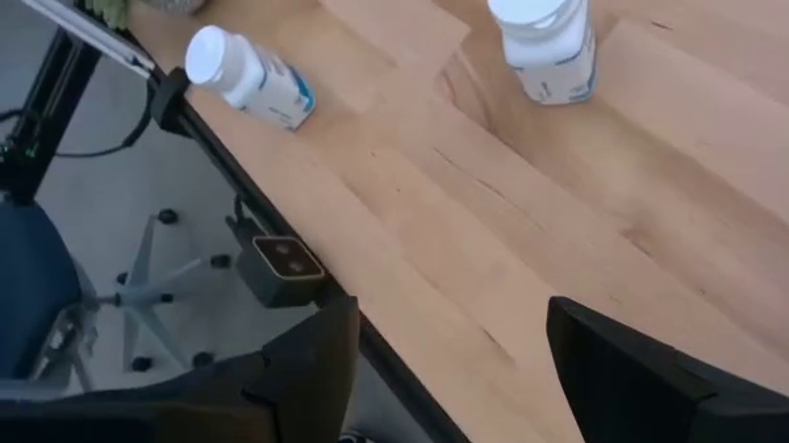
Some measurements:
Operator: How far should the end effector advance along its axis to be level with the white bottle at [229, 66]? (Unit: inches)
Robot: about 8.0 in
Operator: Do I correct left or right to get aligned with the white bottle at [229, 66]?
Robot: left
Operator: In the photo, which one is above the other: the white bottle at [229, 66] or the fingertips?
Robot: the white bottle at [229, 66]
